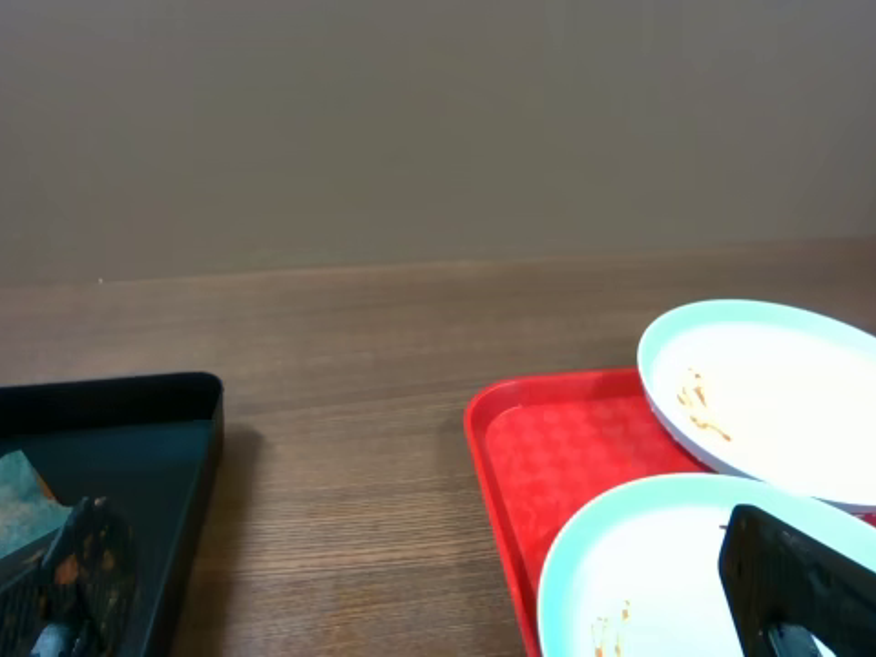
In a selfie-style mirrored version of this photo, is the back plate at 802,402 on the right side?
no
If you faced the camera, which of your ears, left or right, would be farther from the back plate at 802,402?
right
